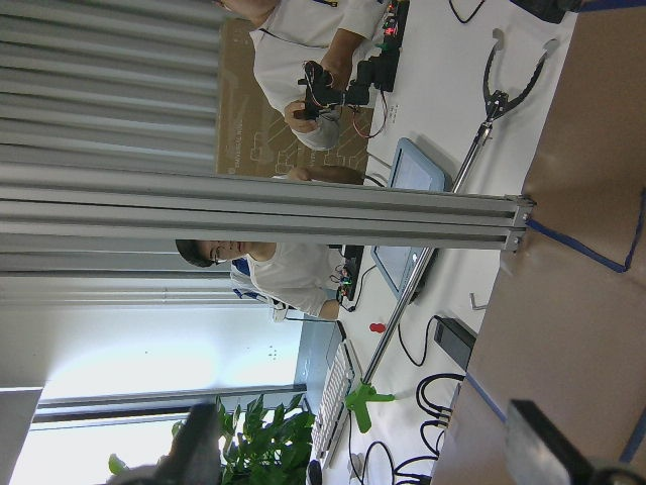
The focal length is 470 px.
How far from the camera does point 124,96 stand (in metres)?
2.996

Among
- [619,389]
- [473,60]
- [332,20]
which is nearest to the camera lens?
[619,389]

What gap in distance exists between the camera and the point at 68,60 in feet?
9.376

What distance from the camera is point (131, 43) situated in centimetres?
292.2

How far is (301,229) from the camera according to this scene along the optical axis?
0.483 metres

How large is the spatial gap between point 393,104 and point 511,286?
63.1cm

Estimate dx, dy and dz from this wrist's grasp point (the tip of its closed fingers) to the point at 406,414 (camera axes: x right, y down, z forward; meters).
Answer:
(0.159, 0.305, 0.830)

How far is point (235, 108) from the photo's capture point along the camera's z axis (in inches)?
109.11

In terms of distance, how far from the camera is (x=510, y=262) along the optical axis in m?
0.593

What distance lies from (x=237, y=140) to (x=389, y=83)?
1868mm

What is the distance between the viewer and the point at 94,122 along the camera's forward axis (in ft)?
9.842

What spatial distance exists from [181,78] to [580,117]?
2.975 meters

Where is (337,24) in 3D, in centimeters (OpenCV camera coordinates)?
(3.6, -62.1, 133.9)

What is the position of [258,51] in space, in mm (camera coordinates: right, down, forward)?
(-206, -596, 1461)

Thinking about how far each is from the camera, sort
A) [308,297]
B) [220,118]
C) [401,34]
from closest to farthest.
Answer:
1. [401,34]
2. [308,297]
3. [220,118]

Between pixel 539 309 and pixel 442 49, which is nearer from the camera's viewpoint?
pixel 539 309

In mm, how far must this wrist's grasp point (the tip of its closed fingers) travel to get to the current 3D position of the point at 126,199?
337

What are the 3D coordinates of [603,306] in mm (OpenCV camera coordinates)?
(277, 64, 466)

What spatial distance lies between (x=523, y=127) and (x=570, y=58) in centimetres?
17.4

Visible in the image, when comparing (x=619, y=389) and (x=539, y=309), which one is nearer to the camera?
(x=619, y=389)

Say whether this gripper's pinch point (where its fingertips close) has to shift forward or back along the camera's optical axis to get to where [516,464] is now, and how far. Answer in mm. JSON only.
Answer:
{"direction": "back", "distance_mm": 23}

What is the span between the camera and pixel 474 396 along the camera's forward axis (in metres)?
0.655

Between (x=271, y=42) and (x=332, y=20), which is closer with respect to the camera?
(x=332, y=20)

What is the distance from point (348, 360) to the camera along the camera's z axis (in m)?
1.243

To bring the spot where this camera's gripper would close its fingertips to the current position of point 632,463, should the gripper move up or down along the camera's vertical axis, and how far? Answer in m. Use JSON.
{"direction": "down", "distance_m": 0.147}

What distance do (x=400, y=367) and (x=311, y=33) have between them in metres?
0.968

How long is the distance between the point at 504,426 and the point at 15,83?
3.287m
